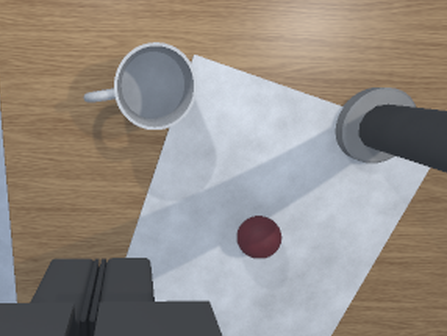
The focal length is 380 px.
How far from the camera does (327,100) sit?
522mm

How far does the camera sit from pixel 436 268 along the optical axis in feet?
2.016

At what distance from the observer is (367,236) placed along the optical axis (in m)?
0.577

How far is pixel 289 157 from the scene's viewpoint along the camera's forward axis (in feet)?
1.725

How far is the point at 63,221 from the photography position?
1.576ft
